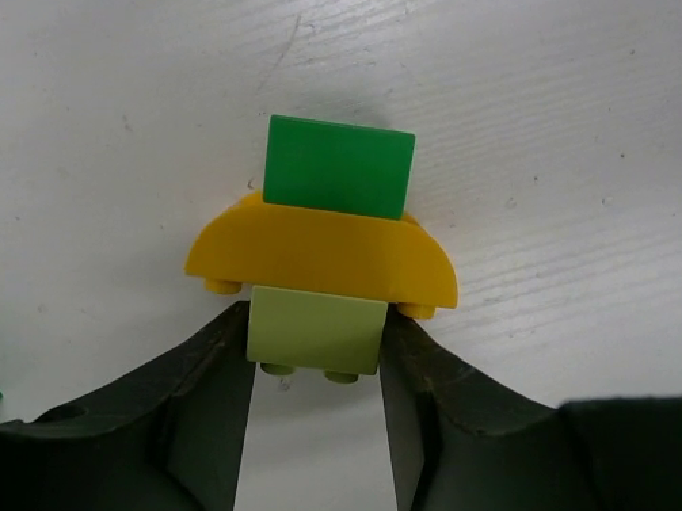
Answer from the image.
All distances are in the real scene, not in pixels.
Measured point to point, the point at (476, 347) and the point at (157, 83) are 11.7 cm apart.
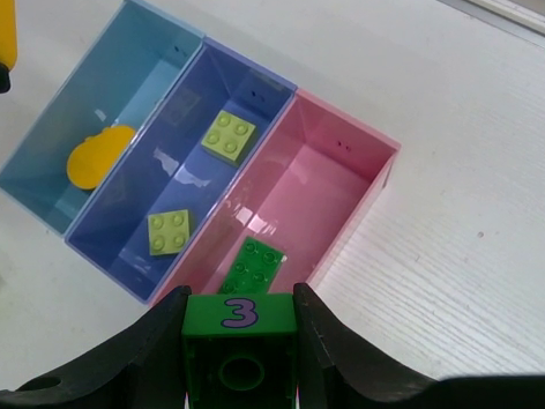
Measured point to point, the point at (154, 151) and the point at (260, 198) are 8.3 cm apart.
